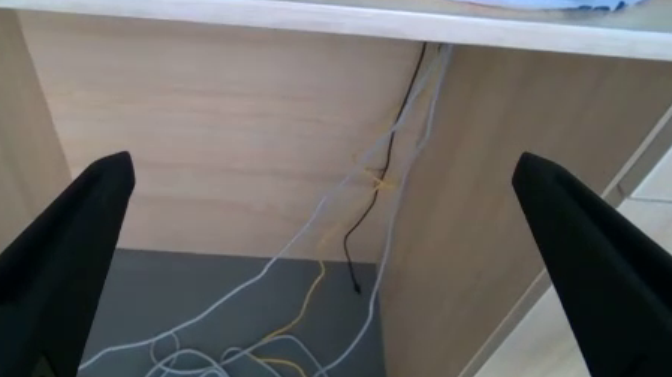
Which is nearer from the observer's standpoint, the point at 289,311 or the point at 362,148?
the point at 362,148

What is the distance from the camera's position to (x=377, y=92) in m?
0.846

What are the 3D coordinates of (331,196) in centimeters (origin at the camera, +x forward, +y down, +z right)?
(103.7, 1.9, -1.3)

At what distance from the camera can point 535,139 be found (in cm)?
54.0

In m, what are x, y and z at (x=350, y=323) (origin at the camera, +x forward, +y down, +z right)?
(1.119, 0.307, 0.030)

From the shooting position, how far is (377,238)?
1141 millimetres

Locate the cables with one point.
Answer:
[307, 343]

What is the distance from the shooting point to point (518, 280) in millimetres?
565

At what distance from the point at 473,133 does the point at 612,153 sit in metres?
0.261

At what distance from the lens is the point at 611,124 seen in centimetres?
43.6

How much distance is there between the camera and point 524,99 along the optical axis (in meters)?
0.561

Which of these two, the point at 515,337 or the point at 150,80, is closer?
the point at 515,337

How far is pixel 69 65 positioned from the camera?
76.8cm

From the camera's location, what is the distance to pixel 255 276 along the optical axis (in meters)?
1.149

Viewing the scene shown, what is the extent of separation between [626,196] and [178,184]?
791 mm

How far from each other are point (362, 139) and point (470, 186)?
0.280 metres

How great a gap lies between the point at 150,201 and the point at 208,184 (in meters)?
0.145

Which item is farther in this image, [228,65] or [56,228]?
[228,65]
